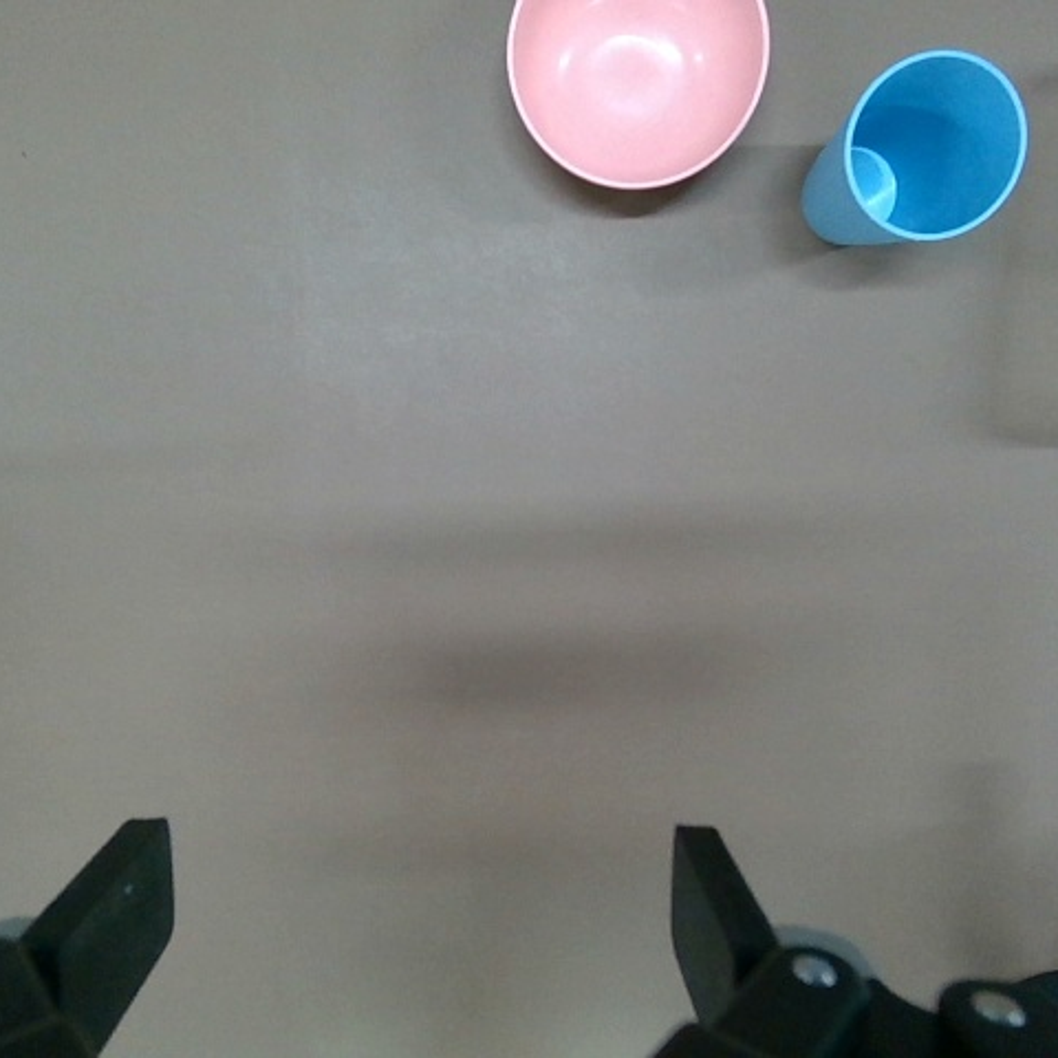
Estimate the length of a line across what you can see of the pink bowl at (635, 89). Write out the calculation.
Real span ≈ 12.9 cm
Edge pixels: (512, 94), (759, 94)
Span in the image = 759 - 512 = 247 px
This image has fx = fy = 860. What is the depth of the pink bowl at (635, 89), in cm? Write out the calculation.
Distance from the camera = focal length · real span / span in the image = 860 · 12.9 / 247 = 44.9 cm
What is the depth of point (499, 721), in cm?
56.0
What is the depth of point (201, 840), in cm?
58.4
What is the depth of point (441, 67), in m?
0.49
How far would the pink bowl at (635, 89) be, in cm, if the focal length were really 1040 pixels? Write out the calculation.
Distance from the camera = focal length · real span / span in the image = 1040 · 12.9 / 247 = 54.3 cm
